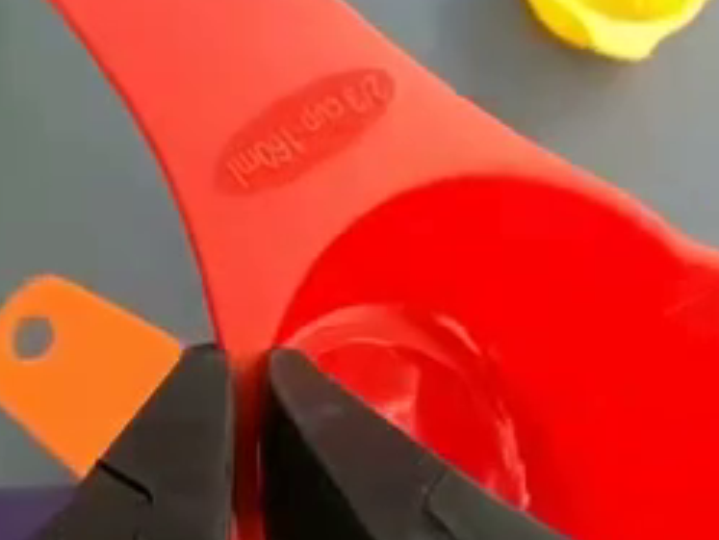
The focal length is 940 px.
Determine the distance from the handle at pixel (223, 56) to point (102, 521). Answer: 8.5 cm
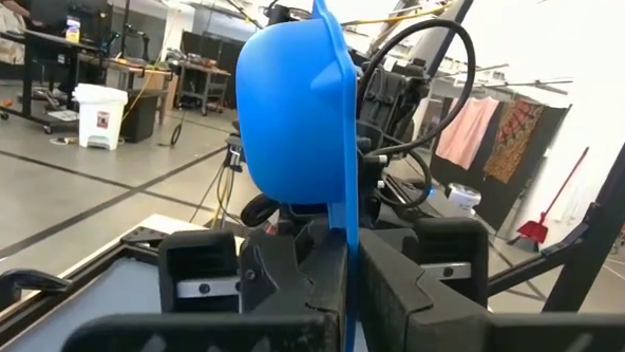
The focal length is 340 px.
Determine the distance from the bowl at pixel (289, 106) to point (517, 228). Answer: 471.3 cm
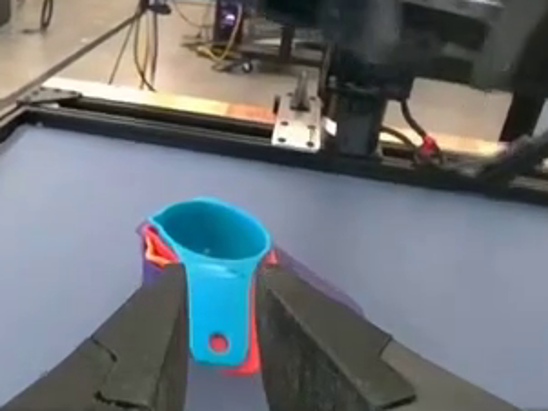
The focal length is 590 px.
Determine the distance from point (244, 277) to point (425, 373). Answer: 24.7 cm
